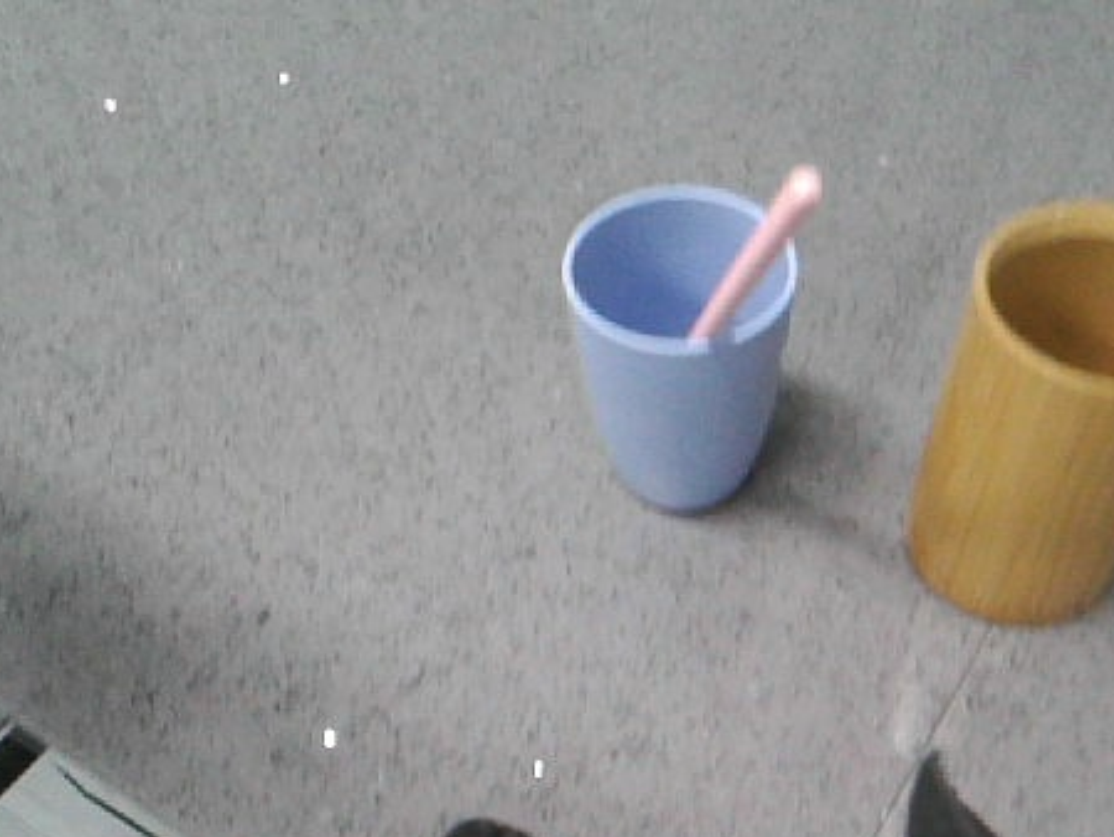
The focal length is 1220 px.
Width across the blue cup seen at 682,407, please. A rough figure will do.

68 millimetres

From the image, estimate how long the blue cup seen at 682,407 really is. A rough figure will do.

119 millimetres

